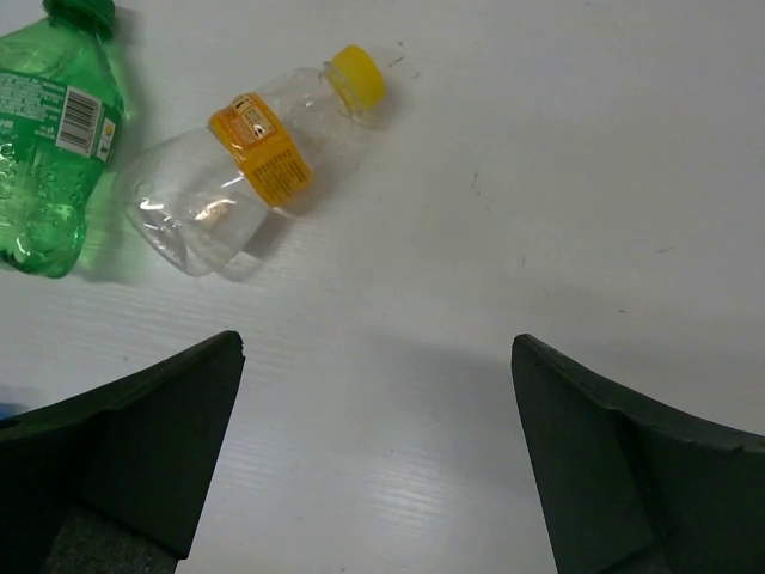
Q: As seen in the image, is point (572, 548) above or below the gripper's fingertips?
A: below
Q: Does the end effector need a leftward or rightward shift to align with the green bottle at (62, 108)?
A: left
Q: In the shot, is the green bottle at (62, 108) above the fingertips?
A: yes
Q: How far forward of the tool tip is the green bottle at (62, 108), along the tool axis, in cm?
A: 13.0 cm
